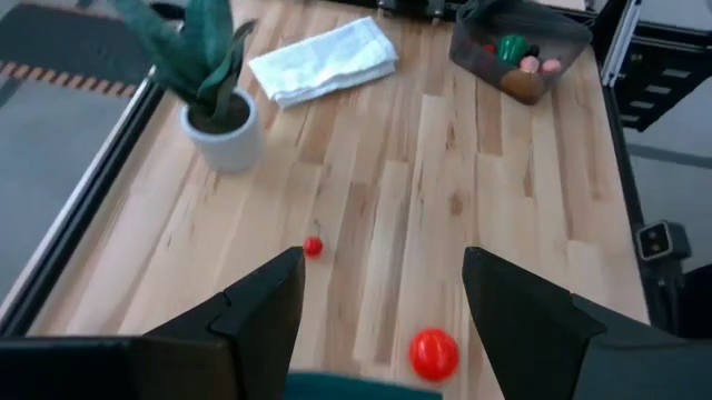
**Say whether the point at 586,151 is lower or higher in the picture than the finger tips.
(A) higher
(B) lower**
A

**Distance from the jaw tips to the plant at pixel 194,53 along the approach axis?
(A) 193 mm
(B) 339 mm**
B

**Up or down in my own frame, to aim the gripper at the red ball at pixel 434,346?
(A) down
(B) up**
A

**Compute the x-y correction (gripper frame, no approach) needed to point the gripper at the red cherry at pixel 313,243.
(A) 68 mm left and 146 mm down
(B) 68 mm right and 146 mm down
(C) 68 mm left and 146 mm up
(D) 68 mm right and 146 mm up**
A

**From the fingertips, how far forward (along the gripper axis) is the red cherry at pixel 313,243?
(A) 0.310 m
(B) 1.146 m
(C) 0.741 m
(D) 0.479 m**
A

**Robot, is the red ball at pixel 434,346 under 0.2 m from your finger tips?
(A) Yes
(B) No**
B

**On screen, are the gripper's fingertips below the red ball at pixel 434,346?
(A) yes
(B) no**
B

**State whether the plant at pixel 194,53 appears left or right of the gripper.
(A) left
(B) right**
A

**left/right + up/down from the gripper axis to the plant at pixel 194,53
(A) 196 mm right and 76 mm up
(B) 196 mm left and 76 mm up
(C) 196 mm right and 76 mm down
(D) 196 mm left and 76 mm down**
B

